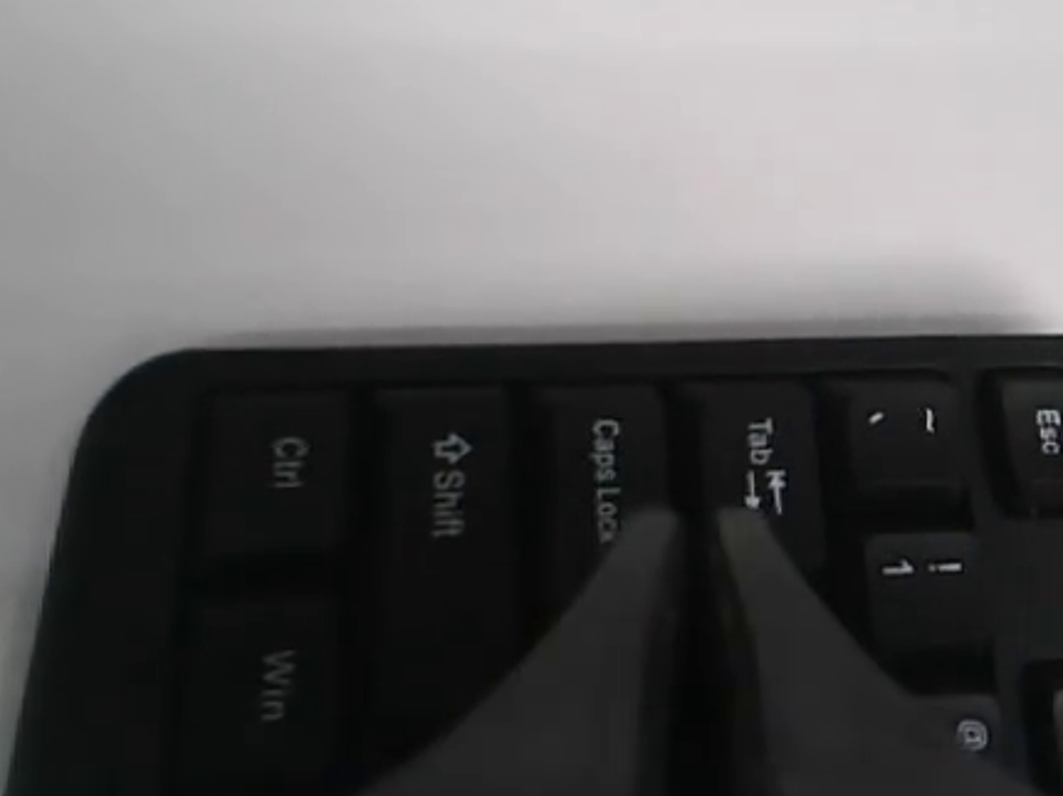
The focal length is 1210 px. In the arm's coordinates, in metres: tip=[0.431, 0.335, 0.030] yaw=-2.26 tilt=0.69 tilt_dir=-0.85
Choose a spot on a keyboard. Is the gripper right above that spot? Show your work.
Keyboard: at (315, 547)
Spot straight below the gripper: (641, 677)
Gap right in the image ≈ -0.041 m
Gap up in the image ≈ 0.013 m
Image right, in the arm's axes = (cos(yaw), sin(yaw)) = (cos(-2.26), sin(-2.26)) = (-0.636, -0.772)
Image up, in the arm's axes = (-sin(yaw), cos(yaw)) = (0.772, -0.636)
Move = gap right · image right + gap up · image up = -0.041 · (-0.636, -0.772) + 0.013 · (0.772, -0.636) = (0.036, 0.023) m
Target = tip + move = (0.431, 0.335) + (0.036, 0.023) = (0.467, 0.358) m
Length of the move = √(0.036² + 0.023²) = 0.043 m
Lined up (within 0.02 m)? 0.043 ≥ 0.02, so no
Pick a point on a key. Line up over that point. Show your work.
Key: at (275, 443)
Spot straight below the gripper: (641, 677)
Gap right in the image ≈ -0.046 m
Gap up in the image ≈ 0.026 m
Image right, in the arm's axes = (cos(yaw), sin(yaw)) = (cos(-2.26), sin(-2.26)) = (-0.636, -0.772)
Image up, in the arm's axes = (-sin(yaw), cos(yaw)) = (0.772, -0.636)
Move = gap right · image right + gap up · image up = -0.046 · (-0.636, -0.772) + 0.026 · (0.772, -0.636) = (0.049, 0.019) m
Target = tip + move = (0.431, 0.335) + (0.049, 0.019) = (0.480, 0.354) m
Length of the move = √(0.049² + 0.019²) = 0.053 m
Lined up already (within 0.02 m)? 0.053 ≥ 0.02, so no
